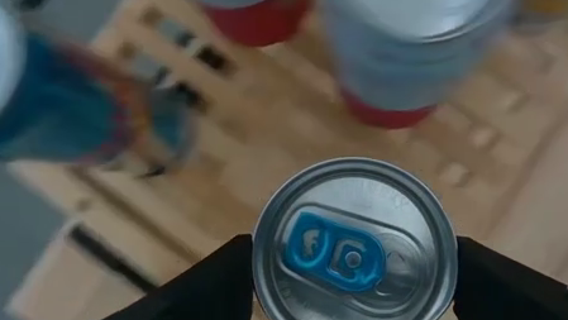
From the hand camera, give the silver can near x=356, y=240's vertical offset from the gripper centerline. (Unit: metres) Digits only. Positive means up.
+0.007
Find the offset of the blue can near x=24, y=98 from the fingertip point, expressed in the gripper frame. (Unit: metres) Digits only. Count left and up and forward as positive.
[+0.102, +0.039, +0.029]
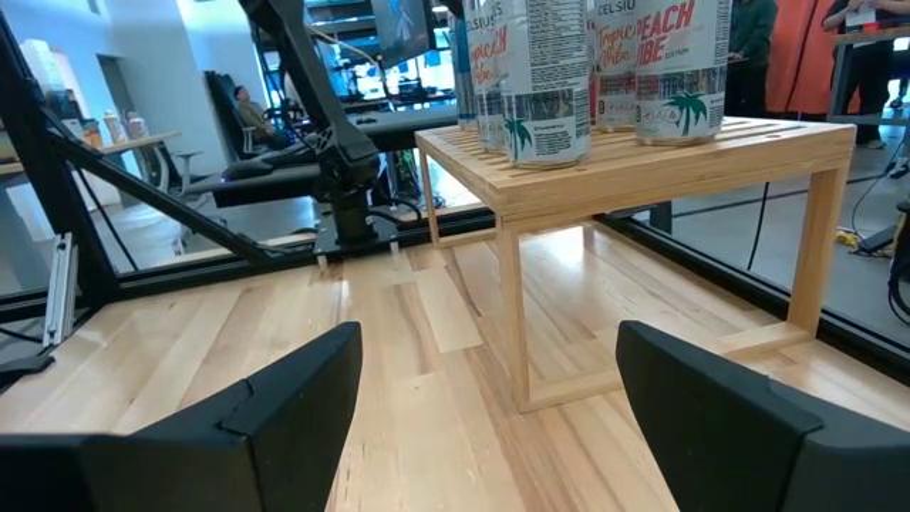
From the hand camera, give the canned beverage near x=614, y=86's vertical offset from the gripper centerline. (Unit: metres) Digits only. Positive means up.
+0.056
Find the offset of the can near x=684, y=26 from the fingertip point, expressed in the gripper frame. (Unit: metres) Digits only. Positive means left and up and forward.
[-0.135, +0.091, +0.221]
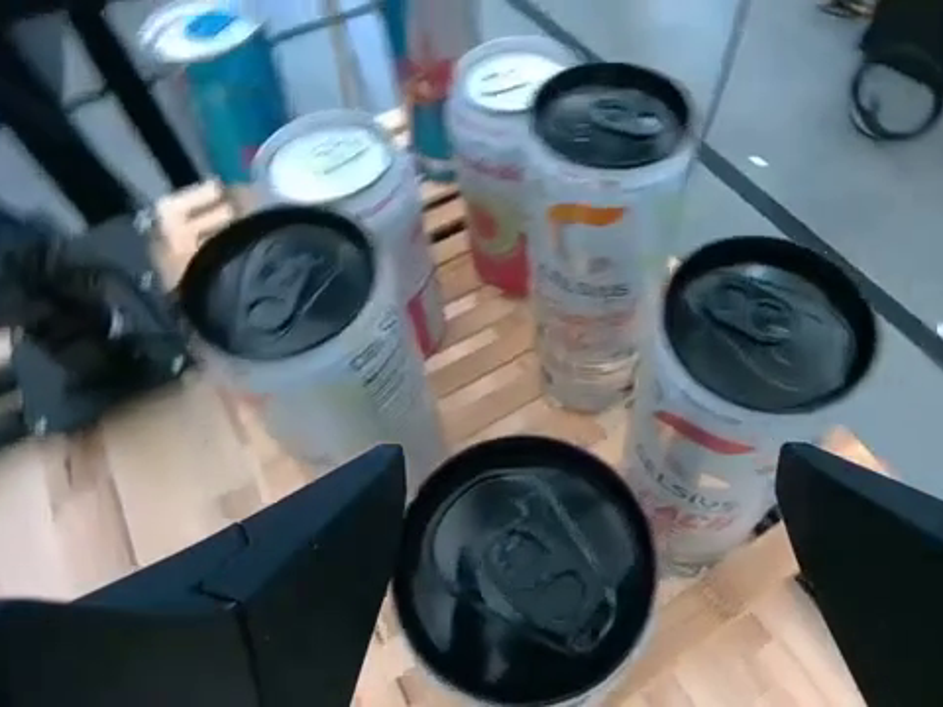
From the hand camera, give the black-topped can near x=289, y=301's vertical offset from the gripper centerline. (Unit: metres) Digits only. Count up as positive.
+0.011
